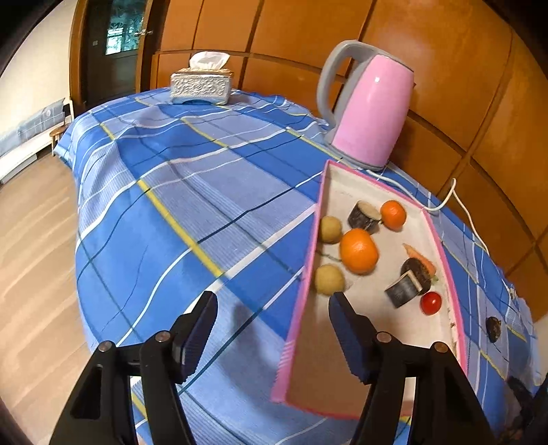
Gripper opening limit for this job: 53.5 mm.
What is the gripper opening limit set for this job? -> 53.5 mm
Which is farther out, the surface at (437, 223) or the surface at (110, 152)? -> The surface at (437, 223)
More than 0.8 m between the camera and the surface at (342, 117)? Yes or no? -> No
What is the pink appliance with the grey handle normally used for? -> Boiling water
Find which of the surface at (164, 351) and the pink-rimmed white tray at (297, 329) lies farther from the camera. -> The pink-rimmed white tray at (297, 329)
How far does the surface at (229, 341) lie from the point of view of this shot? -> 0.136 m
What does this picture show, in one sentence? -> A gripper's dark fingers reach over a table with a blue striped cloth, which holds a pink-rimmed tray of small round items, an electric kettle and a tissue box.
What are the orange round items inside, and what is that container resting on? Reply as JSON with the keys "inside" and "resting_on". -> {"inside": "tray", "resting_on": "table covered with a blue striped cloth"}
